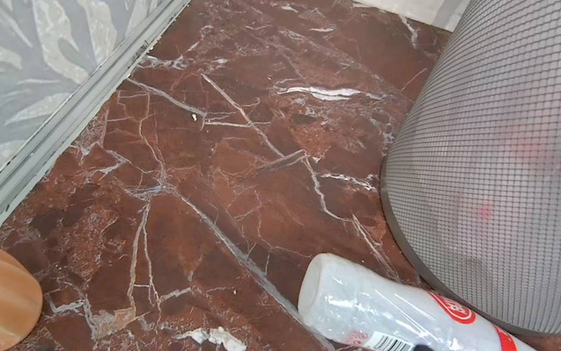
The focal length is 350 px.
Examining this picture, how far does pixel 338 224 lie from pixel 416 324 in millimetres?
109

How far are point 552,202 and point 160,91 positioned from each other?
1.146ft

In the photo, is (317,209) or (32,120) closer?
(317,209)

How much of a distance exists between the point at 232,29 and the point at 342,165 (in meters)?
0.229

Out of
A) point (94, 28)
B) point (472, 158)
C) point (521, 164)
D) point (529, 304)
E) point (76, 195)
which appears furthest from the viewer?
point (94, 28)

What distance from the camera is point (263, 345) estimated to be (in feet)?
0.921

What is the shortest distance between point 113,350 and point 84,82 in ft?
1.081

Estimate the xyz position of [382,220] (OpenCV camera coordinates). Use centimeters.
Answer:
(9.4, 4.0, 35.8)

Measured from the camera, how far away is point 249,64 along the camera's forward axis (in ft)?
1.425

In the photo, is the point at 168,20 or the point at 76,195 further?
the point at 168,20

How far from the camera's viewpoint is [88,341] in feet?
0.840

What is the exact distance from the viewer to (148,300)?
27.9 centimetres

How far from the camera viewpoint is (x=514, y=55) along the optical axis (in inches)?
8.23

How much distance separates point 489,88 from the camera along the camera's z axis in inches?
8.98

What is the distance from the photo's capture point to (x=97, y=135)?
0.346 metres

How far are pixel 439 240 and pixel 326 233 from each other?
0.091 metres

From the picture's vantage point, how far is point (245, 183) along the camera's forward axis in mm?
350

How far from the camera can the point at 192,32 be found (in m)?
0.448

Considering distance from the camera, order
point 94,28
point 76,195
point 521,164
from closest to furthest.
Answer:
point 521,164, point 76,195, point 94,28

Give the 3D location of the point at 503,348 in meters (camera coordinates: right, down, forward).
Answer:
(0.149, 0.110, 0.269)

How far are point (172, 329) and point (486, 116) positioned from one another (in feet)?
0.844

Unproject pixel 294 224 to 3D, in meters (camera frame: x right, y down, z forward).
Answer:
(0.010, 0.042, 0.338)
